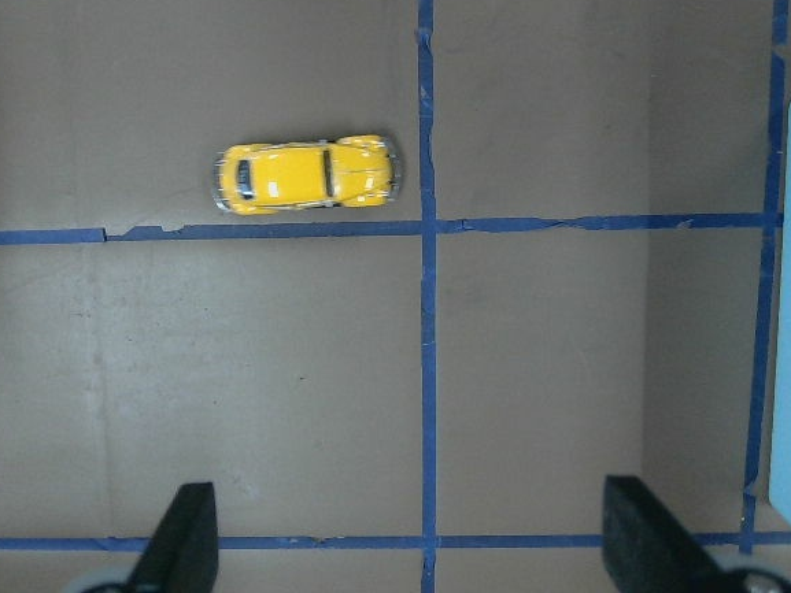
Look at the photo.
Horizontal and vertical move so the jaws point at the yellow beetle car? Use a full sentence. In the plane perpendicular to the gripper's axis, the tool must move to align with the yellow beetle car by 1.8 cm to the left and 9.0 cm up.
How much more must the gripper move forward for its fingers to be level with the yellow beetle car? Use a full sentence. Along where the gripper points, the separation between its tips and the yellow beetle car is 27.9 cm.
